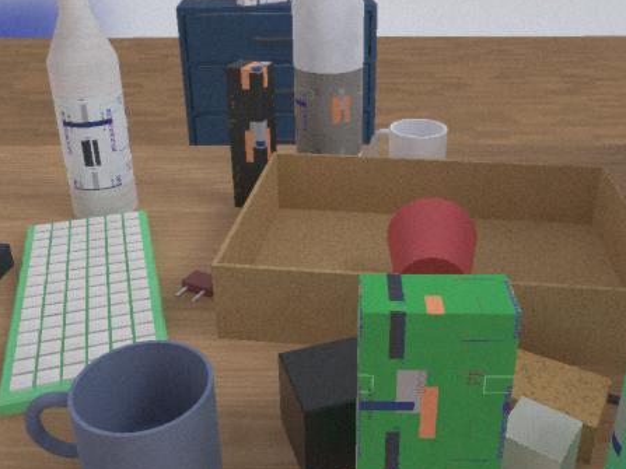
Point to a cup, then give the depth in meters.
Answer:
(432, 238), 0.589 meters

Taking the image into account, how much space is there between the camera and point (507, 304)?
0.343m

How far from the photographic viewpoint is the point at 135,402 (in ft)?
1.627

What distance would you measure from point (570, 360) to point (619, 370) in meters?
0.040

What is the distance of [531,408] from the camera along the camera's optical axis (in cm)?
46.0

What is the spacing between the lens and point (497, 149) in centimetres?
99.4

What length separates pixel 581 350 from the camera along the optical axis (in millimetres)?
555

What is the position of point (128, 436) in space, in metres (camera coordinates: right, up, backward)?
(-0.106, -0.116, -0.401)

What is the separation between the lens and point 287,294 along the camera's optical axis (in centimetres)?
57.1

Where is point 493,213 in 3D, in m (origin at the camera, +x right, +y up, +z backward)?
(0.213, 0.025, -0.784)

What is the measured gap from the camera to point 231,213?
821mm

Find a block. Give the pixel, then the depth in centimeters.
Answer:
(321, 406), 43.6 centimeters

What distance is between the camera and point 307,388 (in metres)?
0.451
